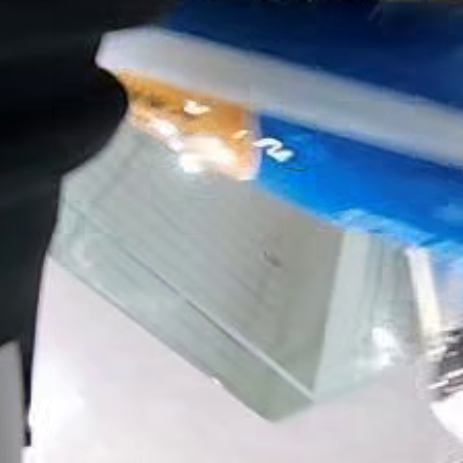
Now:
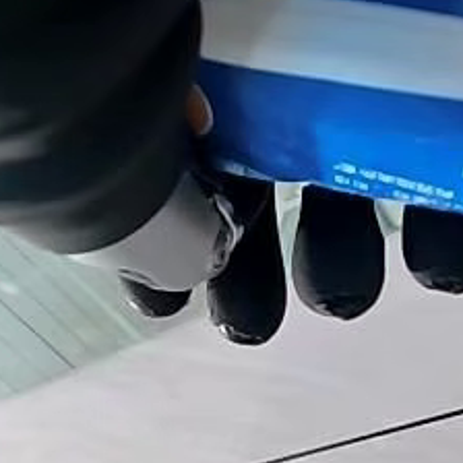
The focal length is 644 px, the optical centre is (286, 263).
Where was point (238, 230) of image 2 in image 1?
moved
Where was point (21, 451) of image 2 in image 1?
[282, 462]
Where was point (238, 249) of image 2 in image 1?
moved
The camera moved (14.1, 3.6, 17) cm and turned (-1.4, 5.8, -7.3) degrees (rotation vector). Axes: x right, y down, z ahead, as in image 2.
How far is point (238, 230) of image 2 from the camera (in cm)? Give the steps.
In image 1: it moved, so can't triangulate
Estimated depth ≈ 12.4 cm
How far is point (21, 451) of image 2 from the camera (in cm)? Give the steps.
In image 1: (282, 462)
Lens distortion: small
With the camera's turn undone = (282, 462) rotated by (1.4, -5.8, 7.3) degrees = (193, 440)
Parallax in x = 193 − 21 = 172 px
Pixels from centre = 193 − 286 = -93 px
Depth = (focal length × move right − pixels from centre × move ahead) ÷ parallax = (644 × 14.1 − (-93) × 17) ÷ 172 = (9080.4 − (-1581)) ÷ 172 = 10661.4 ÷ 172 = 62.0 cm
